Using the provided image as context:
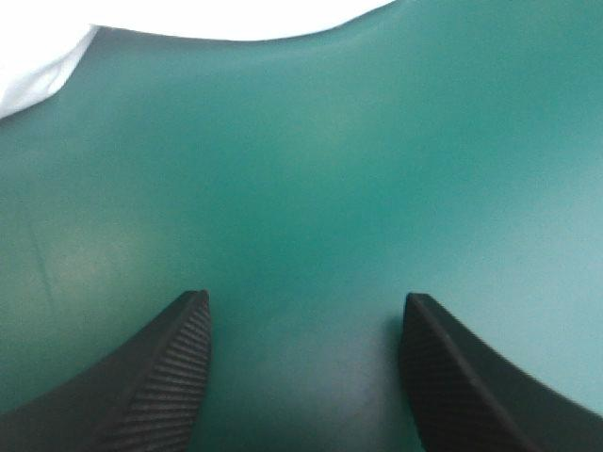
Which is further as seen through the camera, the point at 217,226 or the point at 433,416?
the point at 217,226

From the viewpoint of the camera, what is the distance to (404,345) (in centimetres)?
11.8

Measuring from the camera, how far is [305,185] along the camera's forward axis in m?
0.146

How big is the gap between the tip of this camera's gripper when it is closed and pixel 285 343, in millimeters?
8

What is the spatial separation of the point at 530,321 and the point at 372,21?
117mm

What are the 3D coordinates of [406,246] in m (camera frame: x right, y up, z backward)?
(0.031, -0.012, -0.137)

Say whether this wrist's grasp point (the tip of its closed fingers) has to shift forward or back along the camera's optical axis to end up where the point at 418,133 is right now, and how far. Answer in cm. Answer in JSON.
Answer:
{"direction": "forward", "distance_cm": 3.1}

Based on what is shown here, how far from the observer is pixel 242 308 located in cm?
13.0

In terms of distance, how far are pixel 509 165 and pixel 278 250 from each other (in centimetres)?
7.7

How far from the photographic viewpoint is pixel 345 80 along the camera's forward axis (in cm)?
16.3

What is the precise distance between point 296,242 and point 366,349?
1.42 inches

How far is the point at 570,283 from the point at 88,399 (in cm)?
12.3

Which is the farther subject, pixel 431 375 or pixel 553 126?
pixel 553 126

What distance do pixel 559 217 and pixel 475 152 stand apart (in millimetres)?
31

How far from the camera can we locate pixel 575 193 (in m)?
0.143

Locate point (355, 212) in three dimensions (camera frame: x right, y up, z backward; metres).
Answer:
(0.017, -0.002, -0.142)

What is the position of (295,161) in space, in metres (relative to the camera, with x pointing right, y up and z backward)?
(-0.002, 0.014, -0.150)

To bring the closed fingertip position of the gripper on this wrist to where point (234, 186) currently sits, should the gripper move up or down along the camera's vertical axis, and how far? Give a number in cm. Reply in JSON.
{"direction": "up", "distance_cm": 3.8}

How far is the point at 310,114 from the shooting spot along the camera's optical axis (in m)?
0.157

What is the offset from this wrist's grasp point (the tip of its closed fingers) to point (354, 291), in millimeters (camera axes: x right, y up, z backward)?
(14, 8, -9)

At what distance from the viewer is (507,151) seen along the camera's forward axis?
5.89 inches

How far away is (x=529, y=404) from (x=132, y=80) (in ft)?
0.497

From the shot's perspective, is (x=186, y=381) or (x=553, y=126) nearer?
(x=186, y=381)

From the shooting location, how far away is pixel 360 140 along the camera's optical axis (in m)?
0.152

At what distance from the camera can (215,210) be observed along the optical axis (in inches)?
5.62
